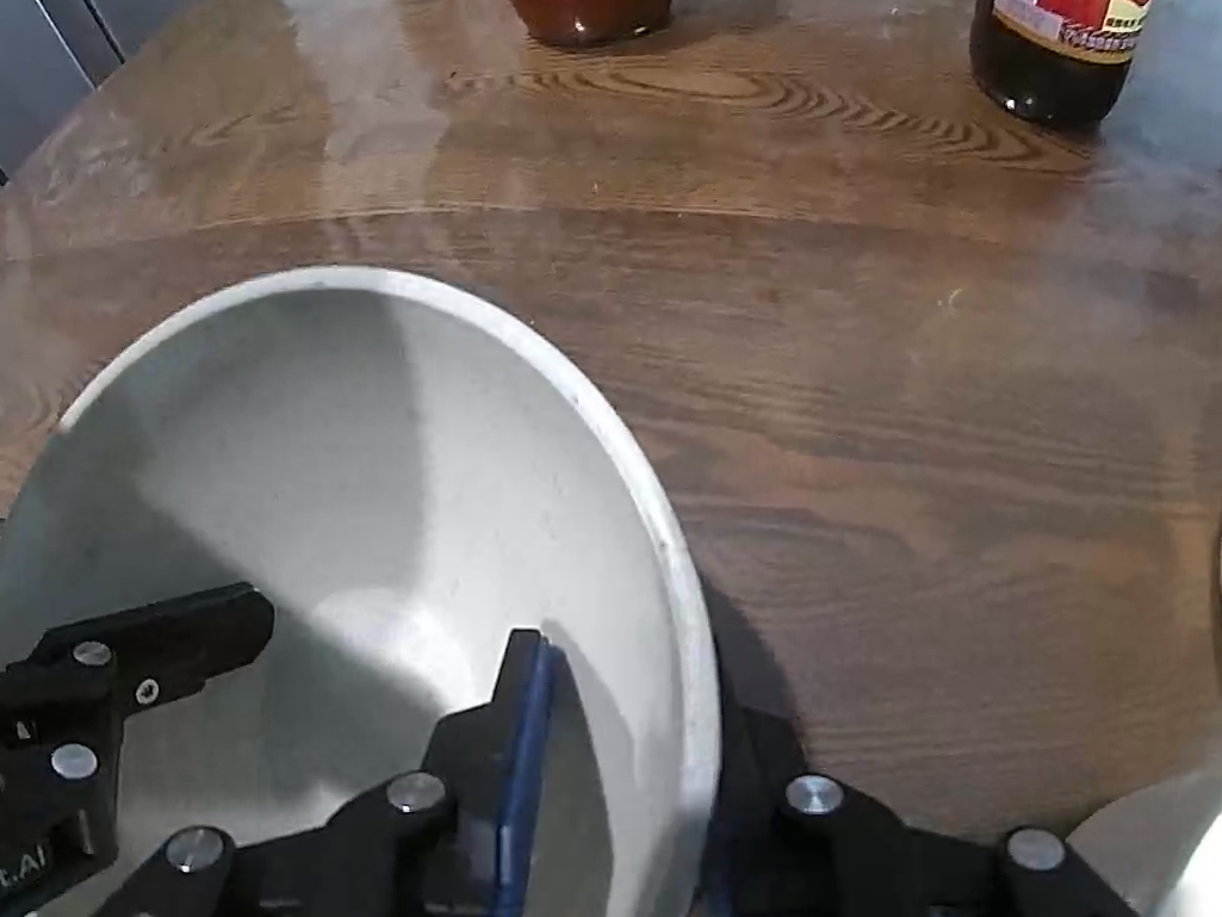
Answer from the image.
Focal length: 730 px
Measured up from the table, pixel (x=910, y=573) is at 0 cm.
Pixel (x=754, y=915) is 8 cm above the table.
